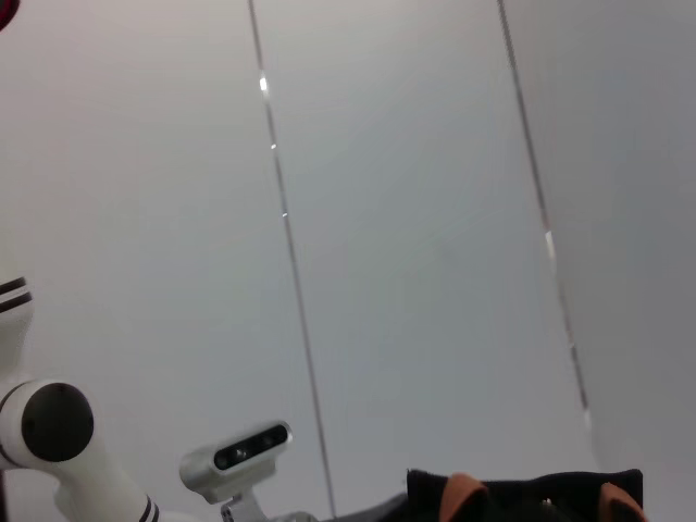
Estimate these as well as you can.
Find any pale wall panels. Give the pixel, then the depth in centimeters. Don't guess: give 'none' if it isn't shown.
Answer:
(413, 218), 97.2 centimetres
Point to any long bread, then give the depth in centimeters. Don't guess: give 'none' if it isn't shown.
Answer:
none
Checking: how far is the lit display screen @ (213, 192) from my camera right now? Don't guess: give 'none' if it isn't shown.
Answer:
none
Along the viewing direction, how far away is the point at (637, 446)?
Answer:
88.6 centimetres
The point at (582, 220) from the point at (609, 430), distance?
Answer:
30.0 centimetres
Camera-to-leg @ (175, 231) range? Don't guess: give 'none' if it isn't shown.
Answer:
none
